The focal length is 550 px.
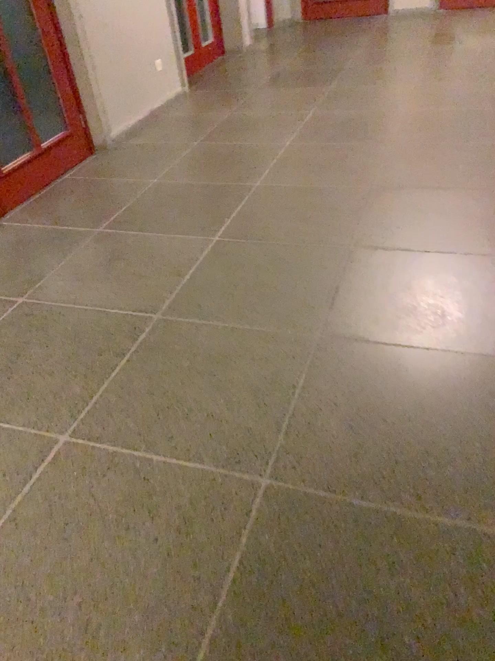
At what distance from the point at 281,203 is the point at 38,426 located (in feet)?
5.86

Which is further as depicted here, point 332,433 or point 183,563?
point 332,433

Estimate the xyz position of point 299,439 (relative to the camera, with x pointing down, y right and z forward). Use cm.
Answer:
(35, 16, 167)

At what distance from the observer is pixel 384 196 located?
295 centimetres

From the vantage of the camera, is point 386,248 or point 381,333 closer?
point 381,333

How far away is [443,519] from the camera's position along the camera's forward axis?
55.4 inches

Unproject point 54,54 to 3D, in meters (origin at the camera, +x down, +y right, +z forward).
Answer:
(-1.74, -1.25, 3.54)

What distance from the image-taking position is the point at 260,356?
2002 millimetres

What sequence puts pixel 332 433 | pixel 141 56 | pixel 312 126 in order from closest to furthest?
pixel 332 433 < pixel 312 126 < pixel 141 56

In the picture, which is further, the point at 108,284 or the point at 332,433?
the point at 108,284

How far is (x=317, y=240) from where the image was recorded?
265cm

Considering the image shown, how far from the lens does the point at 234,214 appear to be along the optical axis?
298cm

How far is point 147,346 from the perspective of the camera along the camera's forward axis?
6.98 feet

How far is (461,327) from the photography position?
201 centimetres

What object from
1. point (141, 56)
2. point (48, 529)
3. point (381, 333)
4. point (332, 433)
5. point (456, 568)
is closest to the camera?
point (456, 568)

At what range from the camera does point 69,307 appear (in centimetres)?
242

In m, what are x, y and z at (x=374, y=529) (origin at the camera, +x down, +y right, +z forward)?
(0.53, 0.33, 1.40)

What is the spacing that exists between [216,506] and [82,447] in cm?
51

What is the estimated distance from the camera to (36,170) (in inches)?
137

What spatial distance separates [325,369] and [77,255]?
60.8 inches

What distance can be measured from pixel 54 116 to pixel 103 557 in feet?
10.3

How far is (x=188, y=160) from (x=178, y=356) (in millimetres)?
2118

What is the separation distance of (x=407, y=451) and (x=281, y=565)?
502 millimetres
